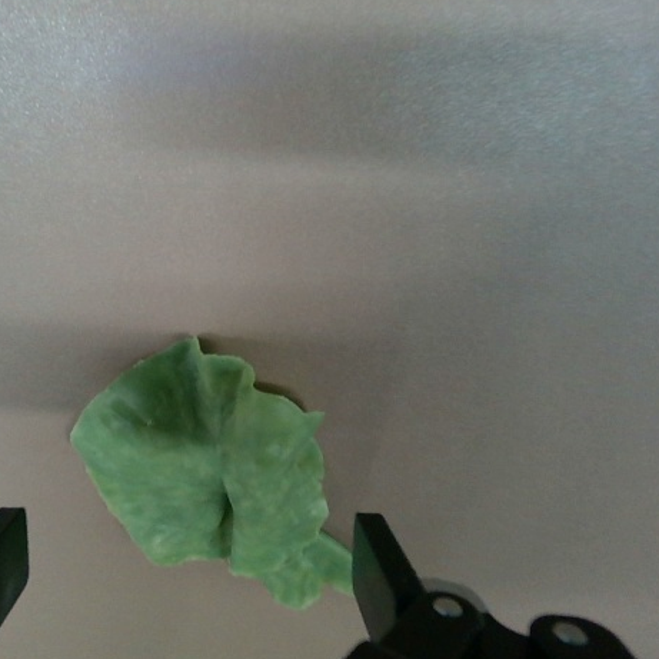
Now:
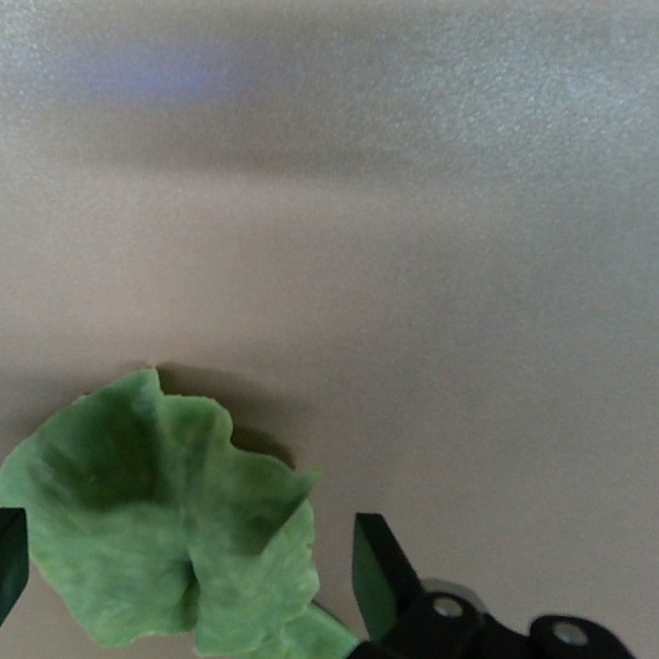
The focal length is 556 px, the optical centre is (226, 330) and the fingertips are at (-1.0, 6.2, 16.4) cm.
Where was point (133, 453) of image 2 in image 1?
[180, 402]
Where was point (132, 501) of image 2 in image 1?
[180, 441]
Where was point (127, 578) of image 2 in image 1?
[176, 508]
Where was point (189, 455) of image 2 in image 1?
[223, 403]
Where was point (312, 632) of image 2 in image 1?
[325, 557]
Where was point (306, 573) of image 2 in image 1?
[317, 502]
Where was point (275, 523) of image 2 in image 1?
[290, 457]
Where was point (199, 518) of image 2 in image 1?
[231, 452]
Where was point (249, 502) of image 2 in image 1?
[270, 439]
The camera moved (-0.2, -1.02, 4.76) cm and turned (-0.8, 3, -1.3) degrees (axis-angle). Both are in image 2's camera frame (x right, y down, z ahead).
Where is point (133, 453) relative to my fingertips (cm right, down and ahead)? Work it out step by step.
Match in image 1: (180, 402)
Lens distortion: small
Corrected for the turn = (180, 402) rotated by (0.8, -3, 1.3) degrees = (149, 393)
Parallax in y = 393 - 453 = -60 px
Pixels from centre = 393 - 330 = 63 px
Depth = (focal length * move down - pixels from centre * move ahead) / parallax = (556 * (-1.02) - 63 * 4.76) / (-60) = (-567.12 - 299.88) / (-60) = -867 / (-60) = 14.4 cm
Right of the camera = (x - centre x) * depth / focal length = (133 - 226) * 14.4 / 556 = -2.4 cm
Down from the camera = (y - centre y) * depth / focal length = (453 - 330) * 14.4 / 556 = 3.2 cm
Offset = (right, down, depth) - fingertips = (-2.4, 3.2, 14.4) - (-1.0, 6.2, 16.4) = (-1.4, -3.0, -2.0) cm
Is that point where the fingertips would close? no
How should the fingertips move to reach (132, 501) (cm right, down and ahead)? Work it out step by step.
Match in image 1: (180, 441)
Lens distortion: small
Corrected for the turn = (180, 441) rotated by (0.8, -3, 1.3) degrees = (148, 432)
Parallax in y = 432 - 501 = -69 px
Pixels from centre = 432 - 330 = 102 px
Depth = (focal length * move down - pixels from centre * move ahead) / parallax = (556 * (-1.02) - 102 * 4.76) / (-69) = (-567.12 - 485.52) / (-69) = -1052.64 / (-69) = 15.3 cm
Right of the camera = (x - centre x) * depth / focal length = (132 - 226) * 15.3 / 556 = -2.6 cm
Down from the camera = (y - centre y) * depth / focal length = (501 - 330) * 15.3 / 556 = 4.7 cm
Offset = (right, down, depth) - fingertips = (-2.6, 4.7, 15.3) - (-1.0, 6.2, 16.4) = (-1.6, -1.5, -1.1) cm
Is that point where the fingertips would close? maybe
